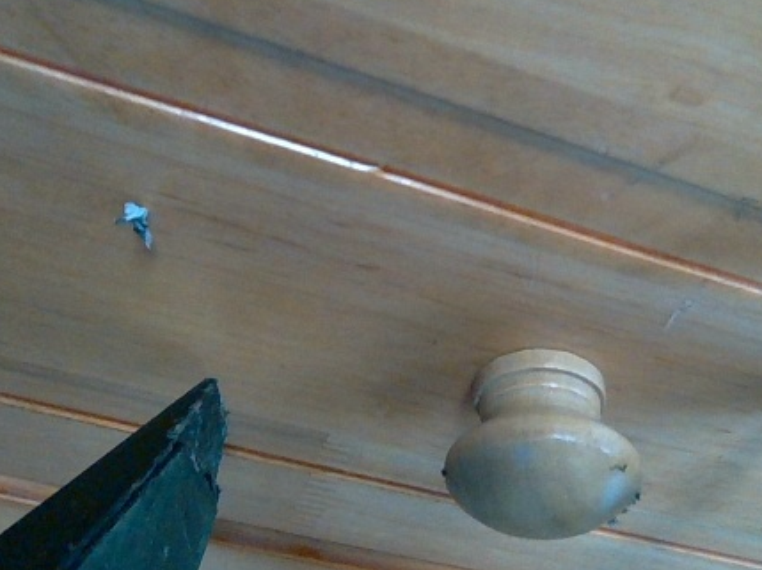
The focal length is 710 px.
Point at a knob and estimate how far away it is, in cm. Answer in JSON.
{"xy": [542, 451], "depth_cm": 8.6}
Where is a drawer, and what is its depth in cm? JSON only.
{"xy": [411, 105], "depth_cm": 7.1}
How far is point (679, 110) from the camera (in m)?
0.069
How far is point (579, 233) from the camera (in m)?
0.081
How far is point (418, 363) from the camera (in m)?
0.101
